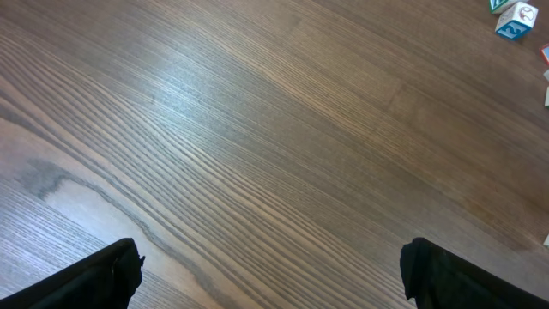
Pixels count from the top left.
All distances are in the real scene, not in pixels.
Question: What is the distance between the point at x=158, y=187 and the point at x=371, y=238, measured point to point?
Answer: 26.4 centimetres

Question: Using depth, how far is the point at x=220, y=51 from the point at x=142, y=209?
Answer: 21.9 centimetres

Question: Is the point at x=142, y=209 farther from the camera than the point at x=503, y=60?
Answer: No

Question: the depth at the point at x=158, y=187?
Answer: 33.0 centimetres

Question: The point at x=259, y=191 to the point at x=503, y=60, how far?
Answer: 39.2 centimetres

